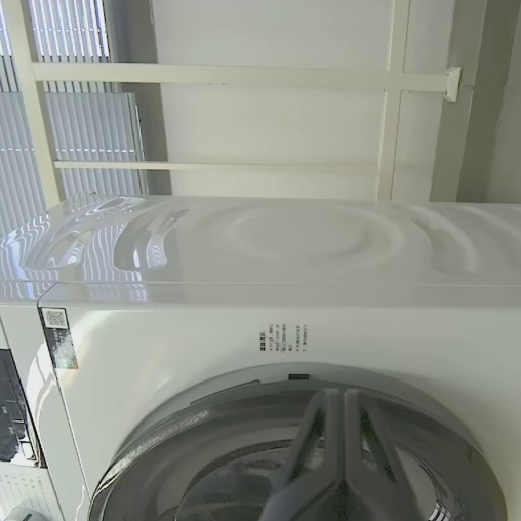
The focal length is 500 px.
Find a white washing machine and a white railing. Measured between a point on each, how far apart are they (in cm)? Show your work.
White washing machine: at (144, 334), depth ≈ 46.7 cm
White railing: at (390, 80), depth ≈ 106.2 cm
Gap across the image ≈ 60.5 cm
Depth gap = 106.2 − 46.7 = 59.5 cm
Distance = √(gap across the image² + depth gap²) = √(60.5² + 59.5²) = 84.9 cm
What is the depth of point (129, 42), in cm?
109.5
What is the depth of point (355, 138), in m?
1.164
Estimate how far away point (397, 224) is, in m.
0.674
